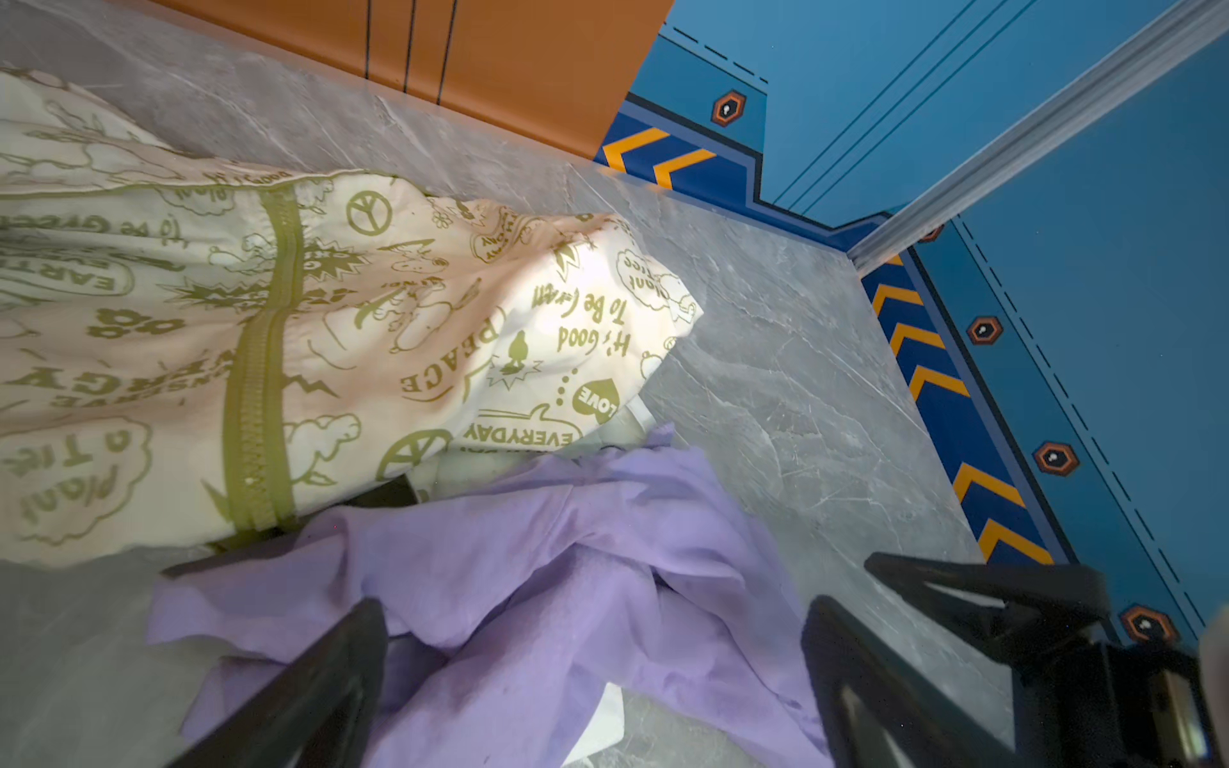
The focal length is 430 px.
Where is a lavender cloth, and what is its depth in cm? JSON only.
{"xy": [514, 571], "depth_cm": 18.8}
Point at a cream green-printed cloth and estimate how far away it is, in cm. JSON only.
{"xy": [262, 331], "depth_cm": 18.4}
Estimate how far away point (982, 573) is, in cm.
19.0
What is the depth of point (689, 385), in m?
0.478
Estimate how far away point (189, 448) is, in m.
0.137
